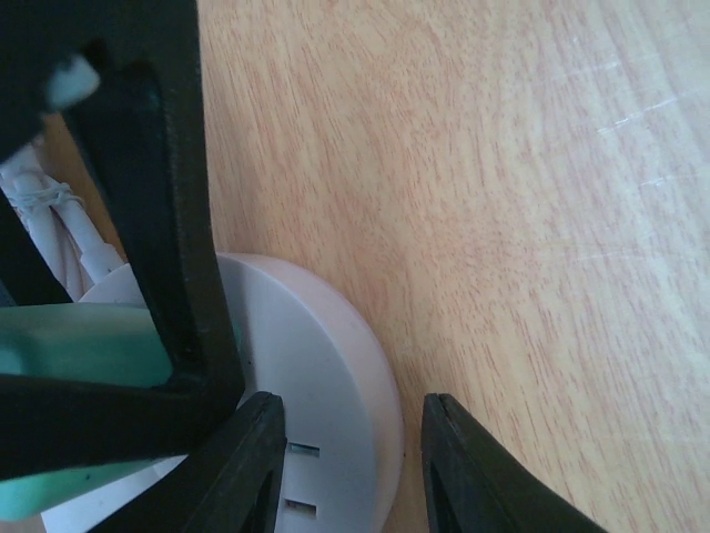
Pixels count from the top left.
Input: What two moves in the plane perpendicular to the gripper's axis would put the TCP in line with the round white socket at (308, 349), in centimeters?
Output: 1.0 to the left, then 1.4 up
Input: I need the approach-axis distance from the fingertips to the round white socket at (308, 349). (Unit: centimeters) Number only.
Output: 0.6
